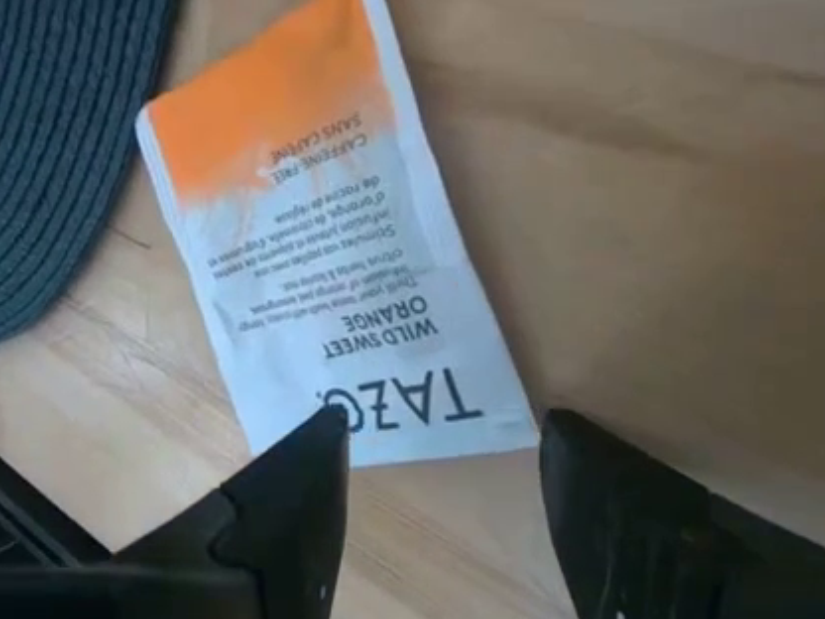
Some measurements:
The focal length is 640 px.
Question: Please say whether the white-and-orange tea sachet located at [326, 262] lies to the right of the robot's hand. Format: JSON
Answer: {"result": false}

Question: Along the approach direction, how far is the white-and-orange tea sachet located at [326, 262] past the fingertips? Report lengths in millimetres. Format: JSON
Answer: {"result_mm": 5}

